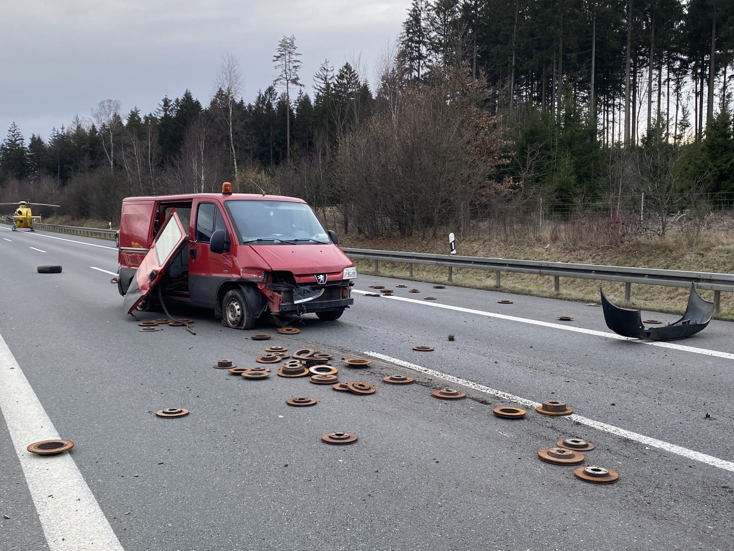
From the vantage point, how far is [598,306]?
1158 centimetres

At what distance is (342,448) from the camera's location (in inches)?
173

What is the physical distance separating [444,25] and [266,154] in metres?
25.4

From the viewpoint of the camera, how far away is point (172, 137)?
7014 centimetres

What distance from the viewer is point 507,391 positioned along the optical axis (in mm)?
5827

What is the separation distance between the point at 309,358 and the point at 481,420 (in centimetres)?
258

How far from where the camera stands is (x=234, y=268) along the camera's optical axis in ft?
29.8

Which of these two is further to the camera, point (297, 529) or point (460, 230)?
point (460, 230)

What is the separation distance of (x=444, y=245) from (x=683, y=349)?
15502 millimetres

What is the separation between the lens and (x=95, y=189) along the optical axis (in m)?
61.0

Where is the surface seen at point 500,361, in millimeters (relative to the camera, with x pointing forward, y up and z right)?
(7046, -949, 1482)

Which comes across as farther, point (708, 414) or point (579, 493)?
point (708, 414)

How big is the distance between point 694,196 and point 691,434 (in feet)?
51.7

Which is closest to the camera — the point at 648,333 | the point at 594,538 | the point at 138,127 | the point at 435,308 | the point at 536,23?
the point at 594,538

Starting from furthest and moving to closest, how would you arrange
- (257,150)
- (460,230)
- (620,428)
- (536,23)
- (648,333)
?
(257,150), (536,23), (460,230), (648,333), (620,428)

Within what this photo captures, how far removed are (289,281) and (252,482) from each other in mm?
5325

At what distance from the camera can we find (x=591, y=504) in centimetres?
352

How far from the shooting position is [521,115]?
120 feet

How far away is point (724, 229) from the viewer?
53.7 feet

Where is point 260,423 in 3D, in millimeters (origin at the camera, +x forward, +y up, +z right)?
(4948, -1143, -826)

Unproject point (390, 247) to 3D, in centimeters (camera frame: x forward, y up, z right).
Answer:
(2478, 109, 90)

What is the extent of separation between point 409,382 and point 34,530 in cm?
356

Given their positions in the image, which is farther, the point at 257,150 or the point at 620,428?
the point at 257,150
